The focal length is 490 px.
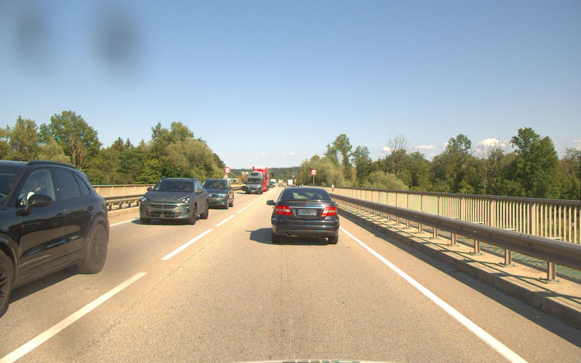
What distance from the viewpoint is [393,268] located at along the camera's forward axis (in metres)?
9.10

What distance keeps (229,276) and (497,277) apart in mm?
4214

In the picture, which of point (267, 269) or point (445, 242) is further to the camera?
point (445, 242)

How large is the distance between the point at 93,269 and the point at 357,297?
4230mm

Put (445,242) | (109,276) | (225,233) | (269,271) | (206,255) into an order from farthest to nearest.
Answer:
(225,233)
(445,242)
(206,255)
(269,271)
(109,276)

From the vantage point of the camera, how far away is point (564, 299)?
6038 mm

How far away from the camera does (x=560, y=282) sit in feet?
22.5

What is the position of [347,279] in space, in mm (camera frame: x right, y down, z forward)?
(862, 1582, 8080)

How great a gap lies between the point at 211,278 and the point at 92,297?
1977mm

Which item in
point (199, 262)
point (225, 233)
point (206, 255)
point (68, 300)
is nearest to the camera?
point (68, 300)

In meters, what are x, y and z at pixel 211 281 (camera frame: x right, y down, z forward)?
(-1.31, 1.54, 7.64)

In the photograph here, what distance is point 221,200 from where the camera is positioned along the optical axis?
27.0 metres

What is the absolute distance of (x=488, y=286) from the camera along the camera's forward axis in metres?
7.59

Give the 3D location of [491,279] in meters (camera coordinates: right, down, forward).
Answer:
(3.09, 1.51, 7.69)

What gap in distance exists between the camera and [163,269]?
860 cm

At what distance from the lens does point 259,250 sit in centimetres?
1116

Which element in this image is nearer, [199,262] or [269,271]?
[269,271]

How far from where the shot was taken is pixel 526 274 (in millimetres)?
7663

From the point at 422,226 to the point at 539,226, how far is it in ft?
14.4

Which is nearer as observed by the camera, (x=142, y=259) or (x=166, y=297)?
(x=166, y=297)

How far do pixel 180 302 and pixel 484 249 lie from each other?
6.87 m

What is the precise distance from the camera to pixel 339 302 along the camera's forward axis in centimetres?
646

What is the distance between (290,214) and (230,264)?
243cm
